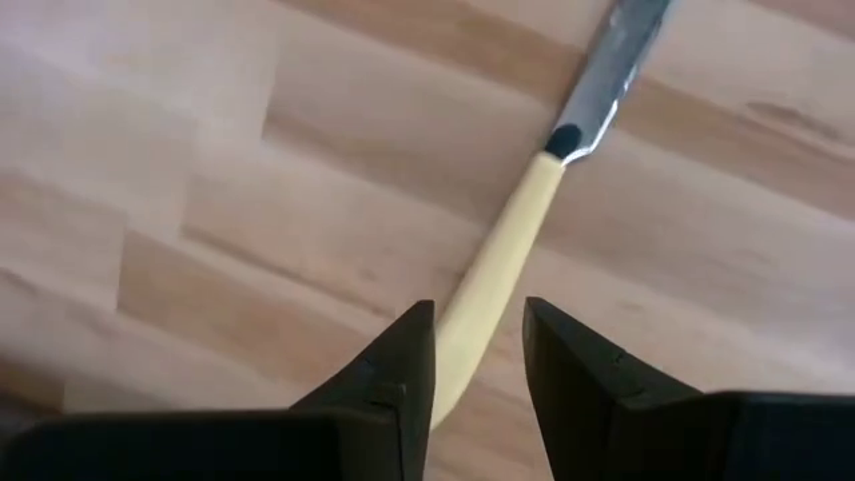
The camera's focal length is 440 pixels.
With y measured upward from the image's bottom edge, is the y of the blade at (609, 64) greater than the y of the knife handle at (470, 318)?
Yes.
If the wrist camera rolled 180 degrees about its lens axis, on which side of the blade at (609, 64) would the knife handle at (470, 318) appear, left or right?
Right.
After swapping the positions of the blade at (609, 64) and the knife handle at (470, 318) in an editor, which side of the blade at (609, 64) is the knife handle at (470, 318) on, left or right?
Right.
